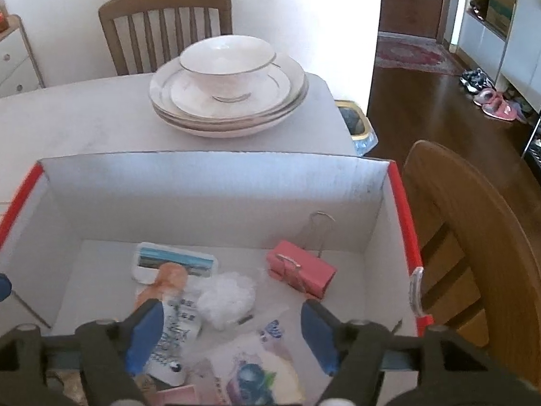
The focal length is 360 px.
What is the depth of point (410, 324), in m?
0.166
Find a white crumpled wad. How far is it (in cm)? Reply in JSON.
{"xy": [229, 293], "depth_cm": 26.5}
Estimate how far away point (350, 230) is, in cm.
28.3
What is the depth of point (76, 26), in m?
1.064
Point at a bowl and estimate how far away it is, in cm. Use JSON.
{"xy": [224, 67], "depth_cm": 40.0}
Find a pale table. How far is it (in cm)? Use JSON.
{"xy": [2, 146], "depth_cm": 48.5}
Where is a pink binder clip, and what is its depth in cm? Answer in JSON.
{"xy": [300, 267], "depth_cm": 26.8}
